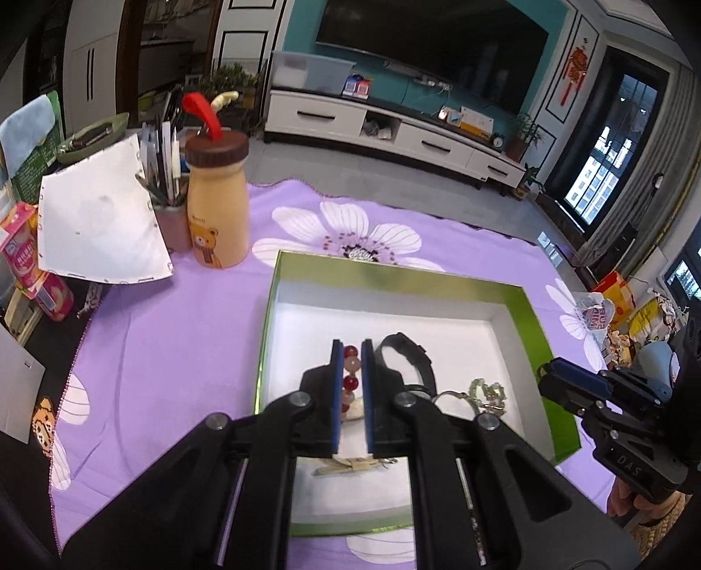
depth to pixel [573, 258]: 171.5 centimetres.
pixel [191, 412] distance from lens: 17.1 centimetres.
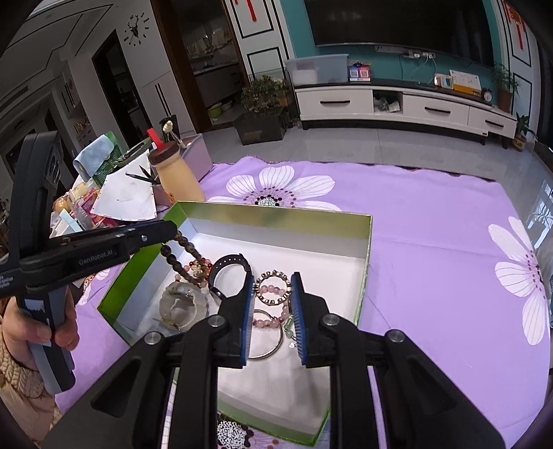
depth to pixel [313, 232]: 24.6 centimetres.
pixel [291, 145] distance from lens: 155.5 centimetres.
